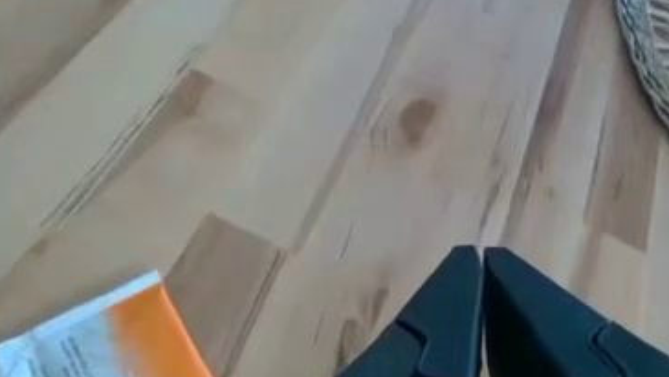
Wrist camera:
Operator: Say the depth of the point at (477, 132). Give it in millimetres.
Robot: Depth: 327mm.
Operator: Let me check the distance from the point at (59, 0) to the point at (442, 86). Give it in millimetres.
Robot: Approximately 196mm.
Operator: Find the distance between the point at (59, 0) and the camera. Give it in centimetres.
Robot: Its depth is about 30.1cm.
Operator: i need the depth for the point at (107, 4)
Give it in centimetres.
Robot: 30.6cm.
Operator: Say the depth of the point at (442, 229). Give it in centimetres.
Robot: That's 29.5cm.
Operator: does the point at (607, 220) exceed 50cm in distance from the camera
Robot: no
